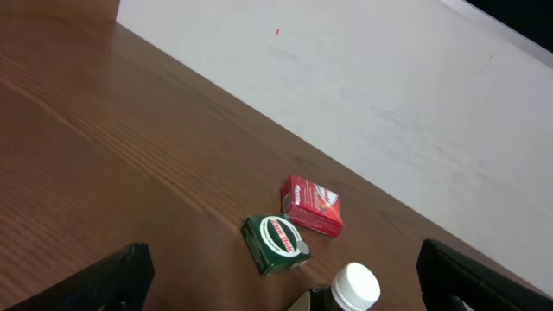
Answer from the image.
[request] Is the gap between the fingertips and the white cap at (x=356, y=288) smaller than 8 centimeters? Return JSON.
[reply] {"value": false}
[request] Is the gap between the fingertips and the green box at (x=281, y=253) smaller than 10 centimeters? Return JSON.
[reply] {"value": false}
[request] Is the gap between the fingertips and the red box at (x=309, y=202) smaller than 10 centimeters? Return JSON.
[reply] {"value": false}
